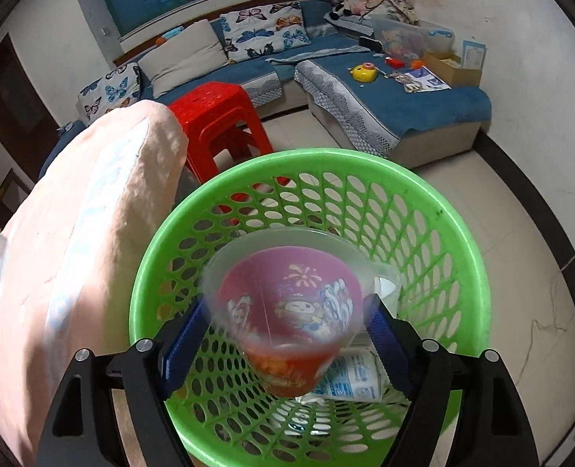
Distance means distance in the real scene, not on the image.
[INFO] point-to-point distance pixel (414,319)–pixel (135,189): 32 centimeters.
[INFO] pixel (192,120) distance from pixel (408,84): 86 centimeters.
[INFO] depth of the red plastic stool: 66 centimeters.
